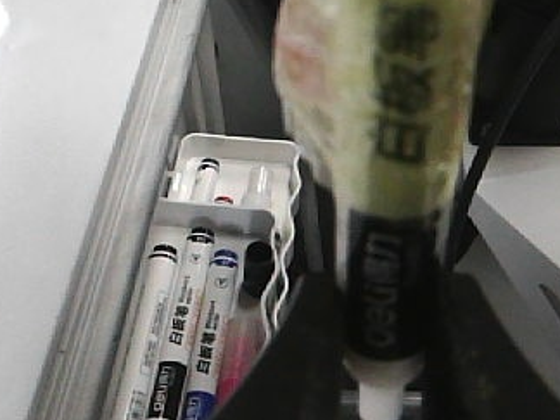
> Compute the depth of point column 332, row 59 in camera coordinates.
8.8 cm
> Tell me how far into the scene point column 356, row 346 sits, measured from the camera.
11.0 cm
> Verify: point column 396, row 40 has smaller depth from the camera than point column 9, row 9.
yes
> Give the depth of point column 144, row 187 relative to the camera.
31.1 cm
> depth of point column 287, row 4
9.8 cm
> Depth of point column 26, row 322 from the viewer?
27.1 cm
